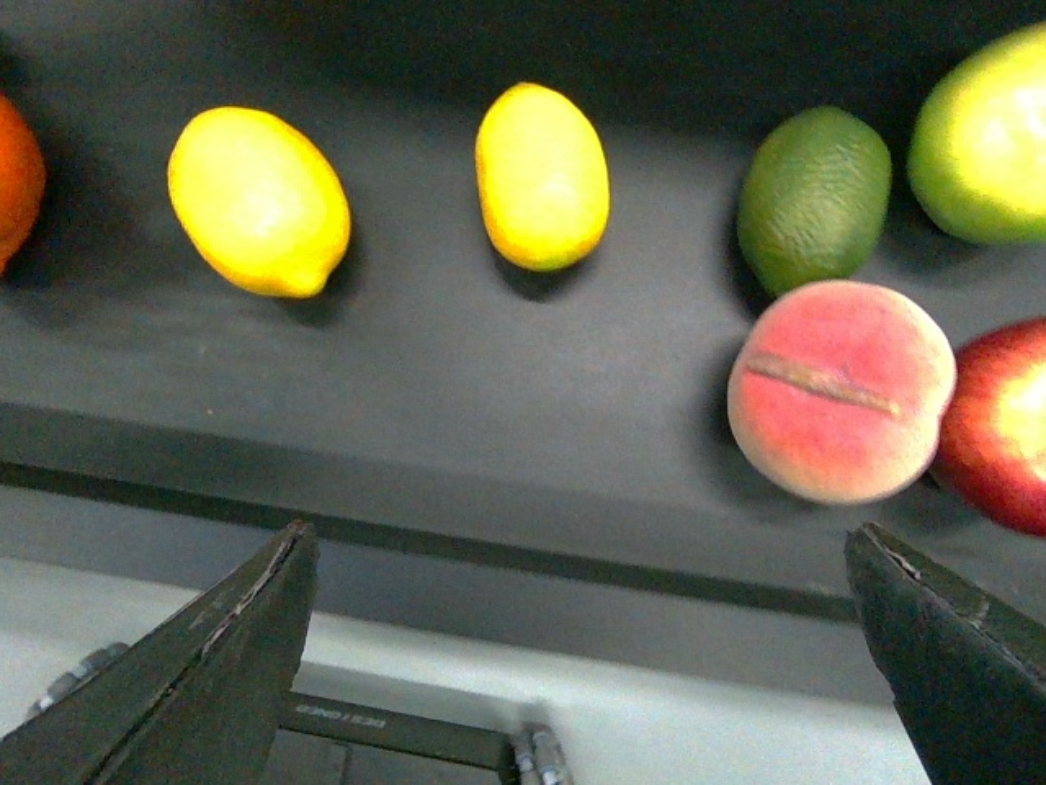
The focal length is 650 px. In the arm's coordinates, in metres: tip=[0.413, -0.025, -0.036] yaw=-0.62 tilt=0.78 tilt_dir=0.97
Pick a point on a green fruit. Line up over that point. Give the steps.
Green fruit: at (814, 192)
Where the gripper would land: (546, 560)
Gap right in the image ≈ 0.101 m
Gap up in the image ≈ 0.137 m
Image right, in the arm's axes = (cos(yaw), sin(yaw)) = (cos(-0.62), sin(-0.62)) = (0.814, -0.581)
Image up, in the arm's axes = (-sin(yaw), cos(yaw)) = (0.581, 0.814)
Move = gap right × image right + gap up × image up = 0.101 × (0.814, -0.581) + 0.137 × (0.581, 0.814) = (0.162, 0.053) m
Target = tip + move = (0.413, -0.025) + (0.162, 0.053) = (0.575, 0.028) m
Distance to move = √(0.162² + 0.053²) = 0.170 m
Lined up before moving (within 0.02 m)? 0.170 ≥ 0.02, so no
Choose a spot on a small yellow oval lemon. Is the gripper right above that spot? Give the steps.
Small yellow oval lemon: at (259, 203)
Where the gripper would land: (546, 560)
Gap right in the image ≈ -0.114 m
Gap up in the image ≈ 0.132 m
Image right, in the arm's axes = (cos(yaw), sin(yaw)) = (cos(-0.62), sin(-0.62)) = (0.814, -0.581)
Image up, in the arm's axes = (-sin(yaw), cos(yaw)) = (0.581, 0.814)
Move = gap right × image right + gap up × image up = -0.114 × (0.814, -0.581) + 0.132 × (0.581, 0.814) = (-0.016, 0.174) m
Target = tip + move = (0.413, -0.025) + (-0.016, 0.174) = (0.397, 0.149) m
Distance to move = √((-0.016)² + 0.174²) = 0.175 m
Lined up (within 0.02 m)? 0.175 ≥ 0.02, so no
